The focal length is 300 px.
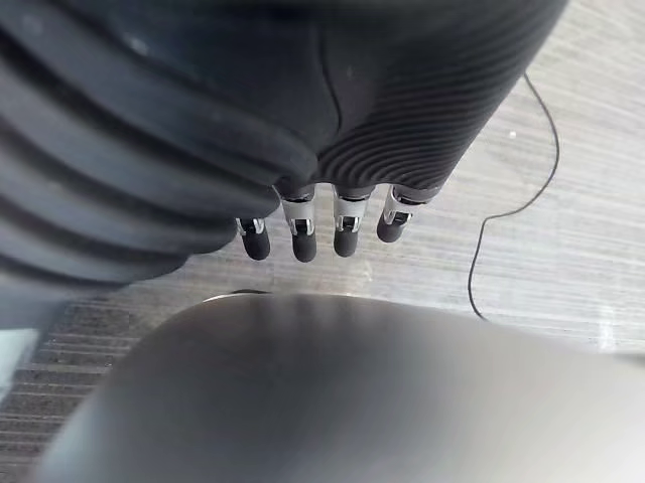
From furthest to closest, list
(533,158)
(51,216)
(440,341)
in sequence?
(533,158) → (440,341) → (51,216)

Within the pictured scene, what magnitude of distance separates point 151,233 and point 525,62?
0.09 metres

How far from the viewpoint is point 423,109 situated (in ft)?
0.23

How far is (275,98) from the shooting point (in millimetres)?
56

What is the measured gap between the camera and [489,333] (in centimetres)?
8.3

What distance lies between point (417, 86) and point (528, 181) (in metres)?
0.78

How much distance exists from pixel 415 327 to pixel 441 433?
26mm

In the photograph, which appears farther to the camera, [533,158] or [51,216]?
[533,158]

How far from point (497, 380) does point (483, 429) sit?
0.01 meters

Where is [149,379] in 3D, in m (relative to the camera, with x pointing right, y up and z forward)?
(-0.037, -0.029, 0.069)

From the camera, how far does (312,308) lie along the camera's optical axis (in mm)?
86

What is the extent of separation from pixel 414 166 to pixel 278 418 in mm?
80

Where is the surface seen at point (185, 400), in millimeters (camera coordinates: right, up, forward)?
(-26, -30, 63)

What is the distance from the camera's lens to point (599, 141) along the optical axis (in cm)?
74.3

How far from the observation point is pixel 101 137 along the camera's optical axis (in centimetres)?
4.9

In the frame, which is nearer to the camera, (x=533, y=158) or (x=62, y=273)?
(x=62, y=273)

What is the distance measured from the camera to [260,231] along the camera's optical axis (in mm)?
198

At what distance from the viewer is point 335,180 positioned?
0.10 metres

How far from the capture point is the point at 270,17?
0.155 feet

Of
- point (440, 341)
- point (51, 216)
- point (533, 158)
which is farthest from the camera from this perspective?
point (533, 158)

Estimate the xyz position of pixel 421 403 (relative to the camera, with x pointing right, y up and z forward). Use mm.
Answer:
(23, -31, 64)
